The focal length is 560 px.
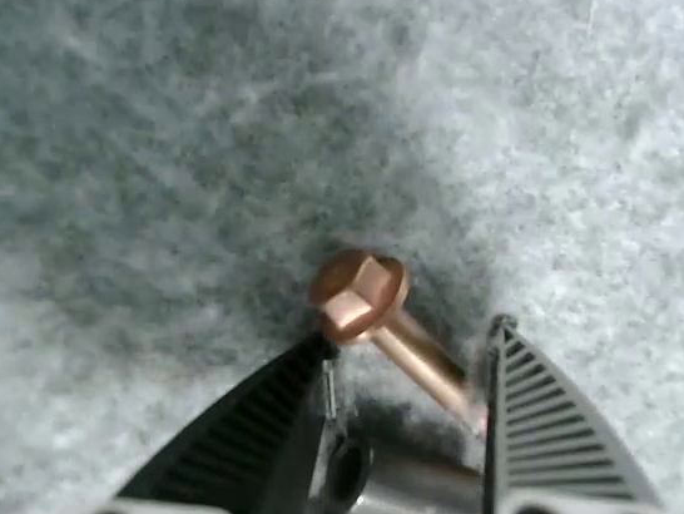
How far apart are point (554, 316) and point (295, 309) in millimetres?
62

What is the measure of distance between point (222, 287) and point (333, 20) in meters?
0.053

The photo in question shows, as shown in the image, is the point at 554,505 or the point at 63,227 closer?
the point at 554,505

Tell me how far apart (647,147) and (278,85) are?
0.281ft

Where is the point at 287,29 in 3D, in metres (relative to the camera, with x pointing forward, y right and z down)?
(0.102, -0.010, -0.041)

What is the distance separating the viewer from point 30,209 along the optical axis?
0.096 m

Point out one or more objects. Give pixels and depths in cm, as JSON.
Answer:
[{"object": "copper bolt", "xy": [360, 292], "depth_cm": 10.4}]

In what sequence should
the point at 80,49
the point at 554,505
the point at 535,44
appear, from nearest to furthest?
the point at 554,505
the point at 80,49
the point at 535,44

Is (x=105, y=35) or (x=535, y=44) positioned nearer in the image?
(x=105, y=35)

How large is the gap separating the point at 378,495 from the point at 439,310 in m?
0.040

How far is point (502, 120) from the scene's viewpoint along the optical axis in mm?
118

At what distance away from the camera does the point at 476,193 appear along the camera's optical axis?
119 mm

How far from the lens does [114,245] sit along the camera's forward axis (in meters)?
0.101

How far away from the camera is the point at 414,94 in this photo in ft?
0.364

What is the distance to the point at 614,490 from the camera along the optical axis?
76mm

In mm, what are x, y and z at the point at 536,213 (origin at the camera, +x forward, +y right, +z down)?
(125, 43, -10)

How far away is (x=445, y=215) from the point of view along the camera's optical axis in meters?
0.118

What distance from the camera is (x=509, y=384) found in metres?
0.103
